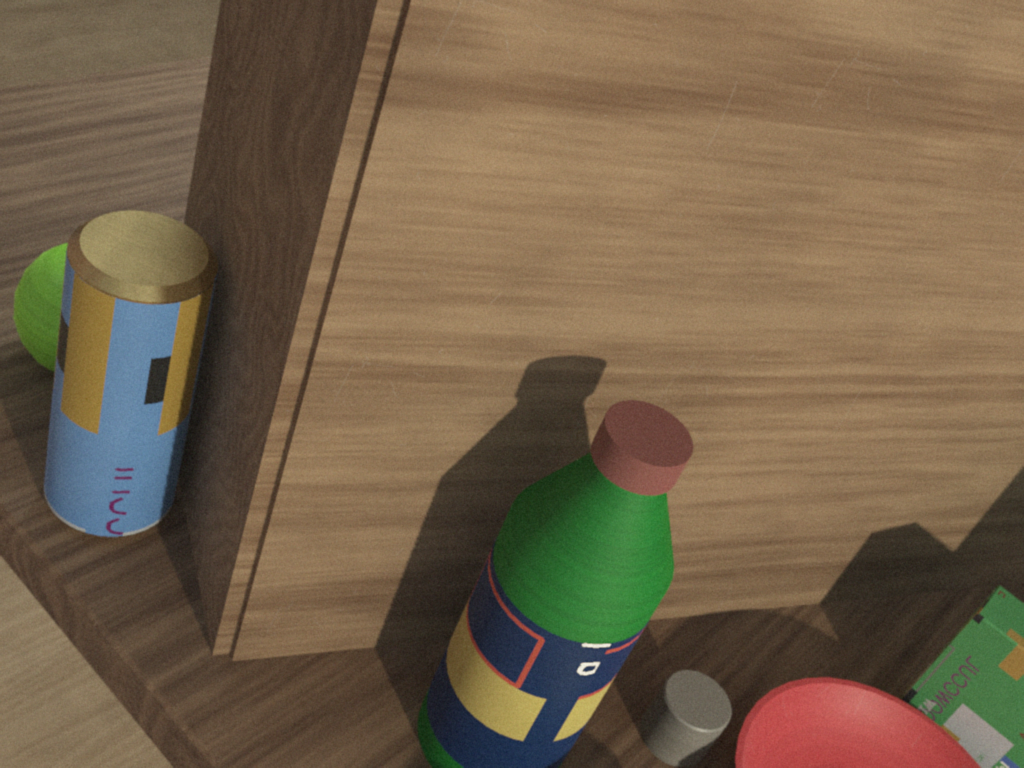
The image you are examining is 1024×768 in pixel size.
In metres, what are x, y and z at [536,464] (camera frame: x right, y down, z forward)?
(0.009, 0.030, 0.450)

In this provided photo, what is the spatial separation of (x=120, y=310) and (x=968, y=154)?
0.976ft

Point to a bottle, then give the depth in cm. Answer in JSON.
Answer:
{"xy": [559, 600], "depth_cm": 38.9}

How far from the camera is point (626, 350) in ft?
1.382

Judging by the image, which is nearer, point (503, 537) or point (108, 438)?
point (503, 537)

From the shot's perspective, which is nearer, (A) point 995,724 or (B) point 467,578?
(B) point 467,578

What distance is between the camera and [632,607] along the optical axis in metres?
0.392

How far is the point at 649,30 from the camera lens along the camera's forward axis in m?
0.331

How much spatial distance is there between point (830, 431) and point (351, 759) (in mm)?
234

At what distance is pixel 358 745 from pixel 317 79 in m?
0.255

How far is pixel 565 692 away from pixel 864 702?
0.603 feet

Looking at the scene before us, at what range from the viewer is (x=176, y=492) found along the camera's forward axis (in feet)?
1.735

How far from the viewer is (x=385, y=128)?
12.80 inches

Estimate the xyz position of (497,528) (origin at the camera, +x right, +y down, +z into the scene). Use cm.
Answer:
(-0.6, 5.7, 47.0)

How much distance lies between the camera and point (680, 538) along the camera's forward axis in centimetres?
51.9

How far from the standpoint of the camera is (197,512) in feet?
1.636

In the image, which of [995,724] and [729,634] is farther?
[729,634]

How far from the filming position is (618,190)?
36.8cm
